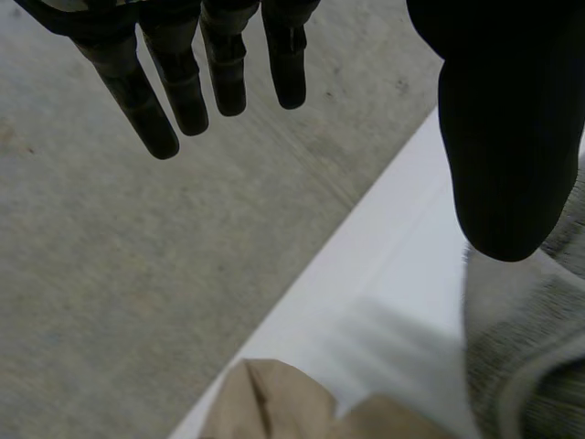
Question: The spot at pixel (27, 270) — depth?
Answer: 0.444 meters

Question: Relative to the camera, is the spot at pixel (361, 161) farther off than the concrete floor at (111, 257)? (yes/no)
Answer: yes

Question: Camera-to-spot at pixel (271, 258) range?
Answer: 0.543 meters

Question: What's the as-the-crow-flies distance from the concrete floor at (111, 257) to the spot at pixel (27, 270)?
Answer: 0.096 meters

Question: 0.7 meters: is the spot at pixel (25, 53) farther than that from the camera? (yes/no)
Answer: no

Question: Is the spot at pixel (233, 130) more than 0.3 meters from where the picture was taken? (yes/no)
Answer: yes

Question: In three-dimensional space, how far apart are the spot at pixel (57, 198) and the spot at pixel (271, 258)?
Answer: 0.295 meters

